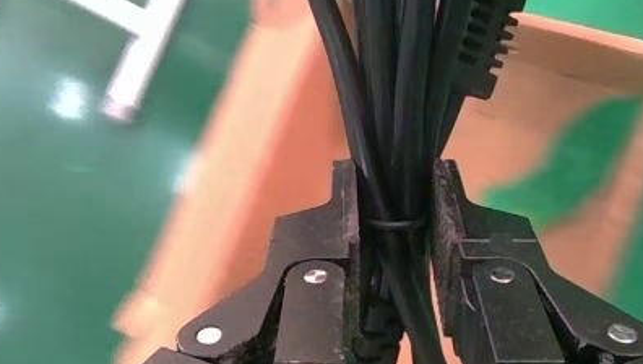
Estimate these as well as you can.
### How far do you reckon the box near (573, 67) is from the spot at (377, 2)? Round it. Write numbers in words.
eight inches

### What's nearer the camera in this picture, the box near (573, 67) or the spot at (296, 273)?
the spot at (296, 273)

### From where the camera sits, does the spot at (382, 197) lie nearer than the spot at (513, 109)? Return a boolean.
true

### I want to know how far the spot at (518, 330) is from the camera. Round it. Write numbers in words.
four inches

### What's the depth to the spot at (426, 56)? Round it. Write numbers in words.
six inches

